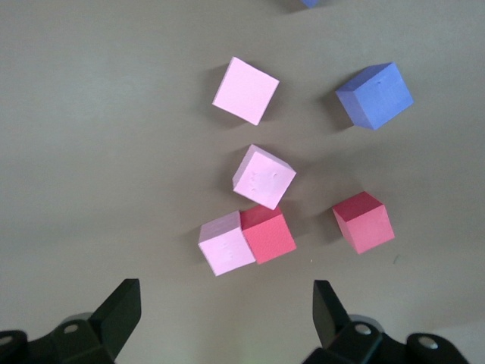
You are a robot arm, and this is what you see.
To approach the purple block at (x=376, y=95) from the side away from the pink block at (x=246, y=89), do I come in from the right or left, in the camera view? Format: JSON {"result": "right"}
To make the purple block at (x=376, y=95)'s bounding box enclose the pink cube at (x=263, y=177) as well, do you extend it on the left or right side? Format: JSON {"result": "left"}
